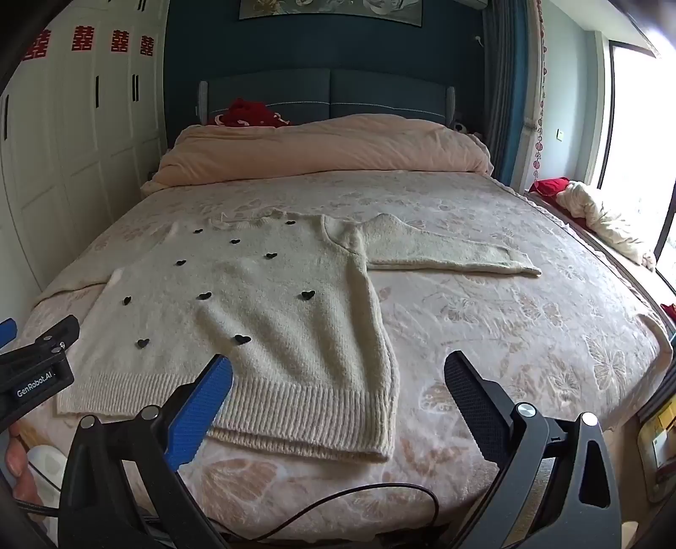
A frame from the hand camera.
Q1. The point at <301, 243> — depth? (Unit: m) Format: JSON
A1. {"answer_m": 0.457}

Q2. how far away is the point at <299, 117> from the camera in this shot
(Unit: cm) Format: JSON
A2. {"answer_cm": 146.3}

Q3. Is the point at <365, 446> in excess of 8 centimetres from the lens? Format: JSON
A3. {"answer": true}

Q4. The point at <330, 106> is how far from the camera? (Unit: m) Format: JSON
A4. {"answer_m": 1.463}

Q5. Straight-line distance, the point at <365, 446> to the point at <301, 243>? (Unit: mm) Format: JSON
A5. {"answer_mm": 354}

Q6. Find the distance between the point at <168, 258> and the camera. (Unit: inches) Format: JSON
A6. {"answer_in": 16.5}

